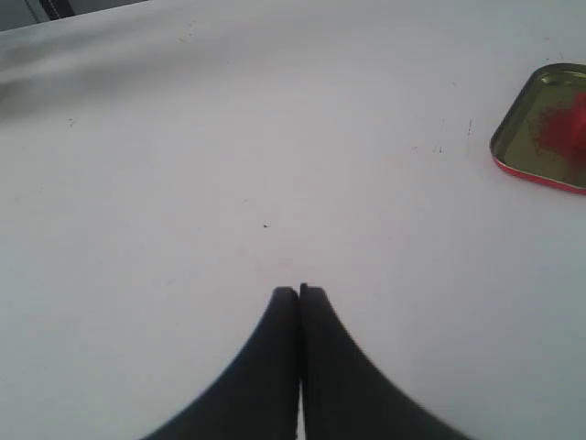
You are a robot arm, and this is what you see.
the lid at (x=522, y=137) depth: 33.0 cm
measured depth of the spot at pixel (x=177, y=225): 34.0 cm
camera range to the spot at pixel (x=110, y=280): 31.6 cm
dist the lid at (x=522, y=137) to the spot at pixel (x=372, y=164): 10.8 cm
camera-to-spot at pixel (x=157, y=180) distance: 38.0 cm
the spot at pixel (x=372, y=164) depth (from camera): 34.6 cm
